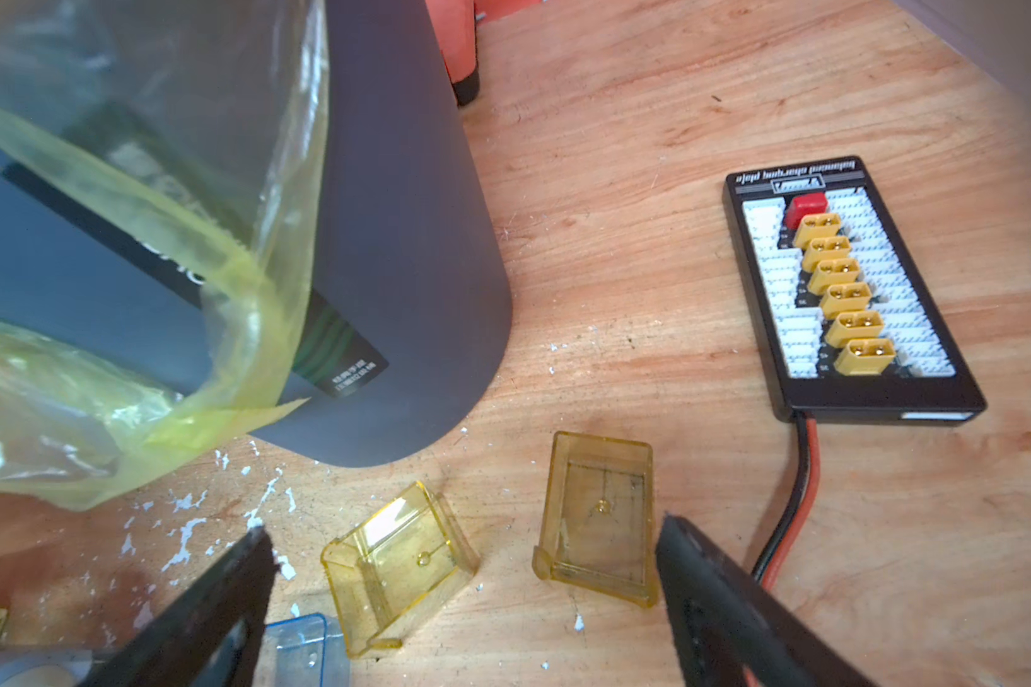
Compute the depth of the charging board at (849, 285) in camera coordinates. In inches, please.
7.9 inches.
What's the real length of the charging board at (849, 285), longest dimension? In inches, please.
5.6 inches.
